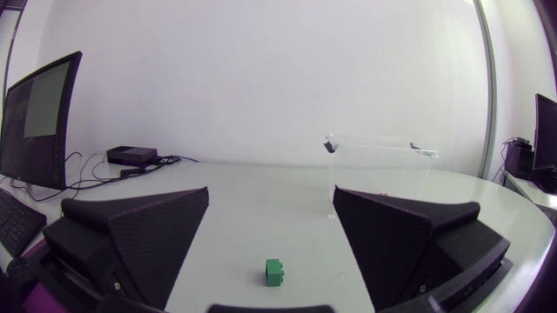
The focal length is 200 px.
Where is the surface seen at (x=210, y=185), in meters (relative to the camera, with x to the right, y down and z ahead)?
(-0.188, 0.137, 0.587)

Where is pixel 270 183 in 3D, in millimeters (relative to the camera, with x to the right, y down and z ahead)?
(0, 136, 629)

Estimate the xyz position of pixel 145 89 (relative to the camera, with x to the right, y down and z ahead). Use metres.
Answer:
(-0.580, -0.242, 0.765)

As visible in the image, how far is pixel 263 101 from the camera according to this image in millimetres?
766

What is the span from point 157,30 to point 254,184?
822mm

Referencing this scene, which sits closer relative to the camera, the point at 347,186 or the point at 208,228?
the point at 208,228

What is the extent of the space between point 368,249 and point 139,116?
997mm

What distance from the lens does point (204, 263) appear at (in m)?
0.27

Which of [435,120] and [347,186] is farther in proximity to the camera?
[435,120]

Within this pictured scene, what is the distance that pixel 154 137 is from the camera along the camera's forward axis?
0.81 metres

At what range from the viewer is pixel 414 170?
0.37 metres

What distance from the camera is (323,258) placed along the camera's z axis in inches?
11.49

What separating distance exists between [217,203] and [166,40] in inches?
29.30

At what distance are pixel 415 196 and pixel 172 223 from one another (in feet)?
1.78

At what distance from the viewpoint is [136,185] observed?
20.20 inches

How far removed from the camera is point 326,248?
0.32 meters

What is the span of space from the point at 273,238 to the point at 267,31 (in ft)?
2.39

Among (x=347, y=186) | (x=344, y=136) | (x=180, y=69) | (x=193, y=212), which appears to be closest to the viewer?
(x=193, y=212)

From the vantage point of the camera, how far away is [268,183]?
629mm

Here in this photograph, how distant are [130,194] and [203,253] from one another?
13.13 inches

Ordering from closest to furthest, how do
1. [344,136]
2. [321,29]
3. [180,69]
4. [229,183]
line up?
1. [344,136]
2. [229,183]
3. [321,29]
4. [180,69]

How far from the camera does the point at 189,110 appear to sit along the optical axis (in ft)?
2.56

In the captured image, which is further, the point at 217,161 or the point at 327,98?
the point at 217,161
